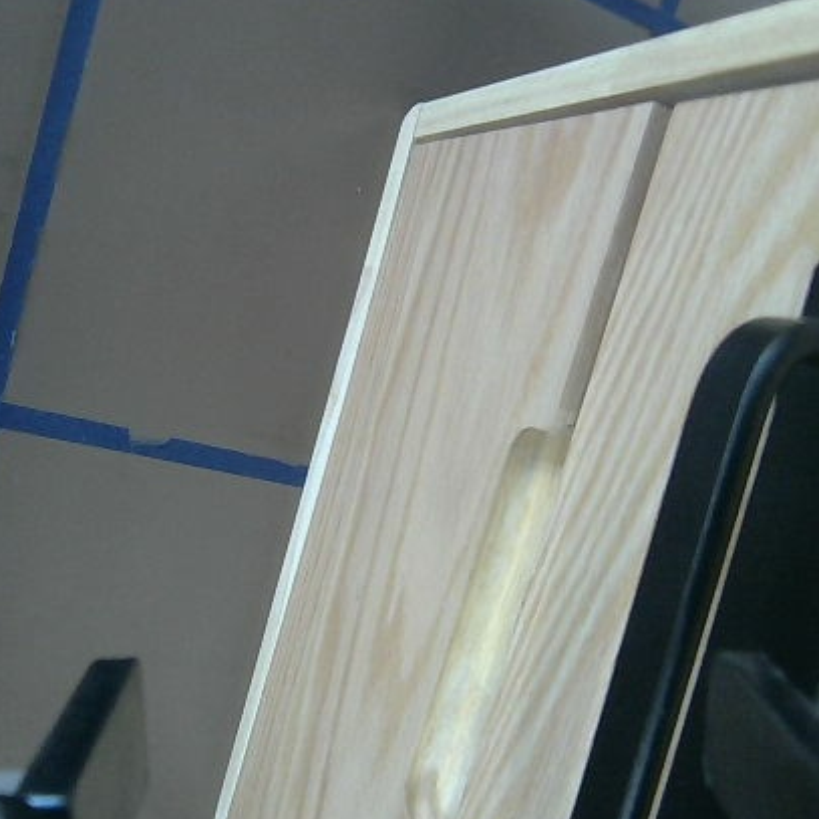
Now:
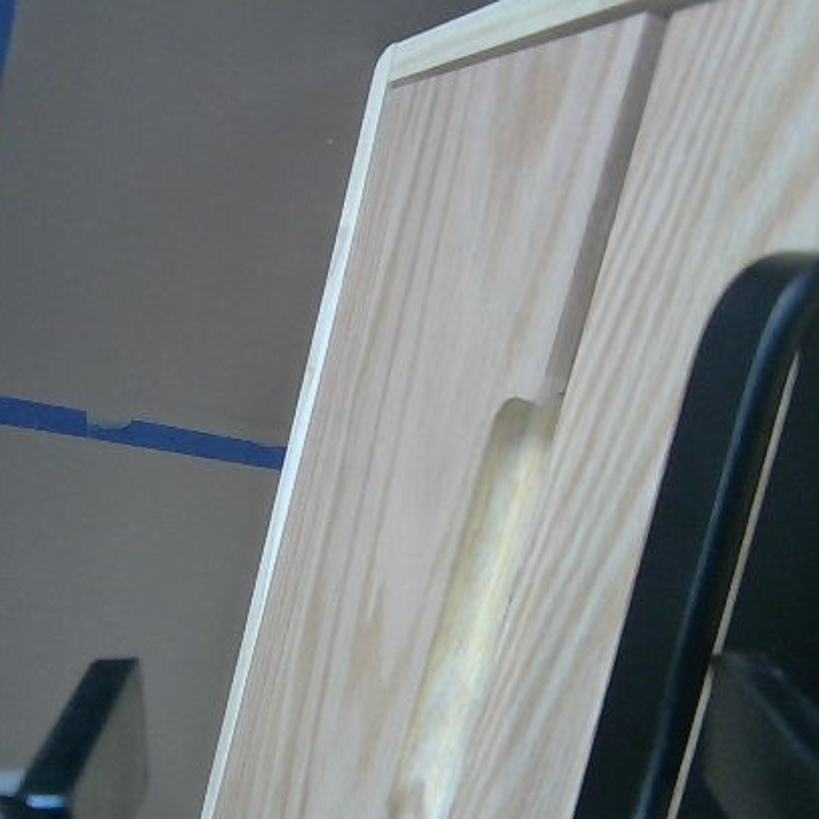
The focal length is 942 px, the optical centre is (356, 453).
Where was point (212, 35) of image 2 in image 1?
[257, 91]
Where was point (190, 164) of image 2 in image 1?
[232, 206]
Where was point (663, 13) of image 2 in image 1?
[667, 103]
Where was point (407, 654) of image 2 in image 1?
[426, 654]
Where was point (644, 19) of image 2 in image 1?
[652, 106]
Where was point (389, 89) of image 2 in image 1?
[415, 144]
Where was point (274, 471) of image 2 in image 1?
[296, 489]
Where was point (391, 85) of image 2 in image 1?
[417, 141]
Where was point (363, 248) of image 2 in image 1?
[387, 287]
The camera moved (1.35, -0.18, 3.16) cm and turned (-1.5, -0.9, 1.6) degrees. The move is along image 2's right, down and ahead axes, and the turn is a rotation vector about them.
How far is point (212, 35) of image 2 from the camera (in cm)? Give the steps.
In image 1: (257, 91)
Lens distortion: small
Without the rotation = (257, 91) rotated by (1.5, 0.9, -1.6) degrees = (260, 66)
Disparity in x = 260 - 212 = 48 px
Pixels from centre = 260 - 356 = -96 px
Depth = (focal length · move right - pixels from centre · move ahead) / disparity = (942 · 1.35 - (-96) · 3.16) / 48 = (1271.7 - (-303.36)) / 48 = 1575.06 / 48 = 32.8 cm
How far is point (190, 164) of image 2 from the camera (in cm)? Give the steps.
In image 1: (232, 206)
Lens distortion: small
Without the rotation = (232, 206) rotated by (1.5, 0.9, -1.6) degrees = (239, 183)
Disparity in x = 239 - 190 = 49 px
Pixels from centre = 239 - 356 = -117 px
Depth = (focal length · move right - pixels from centre · move ahead) / disparity = (942 · 1.35 - (-117) · 3.16) / 49 = (1271.7 - (-369.72)) / 49 = 1641.42 / 49 = 33.5 cm
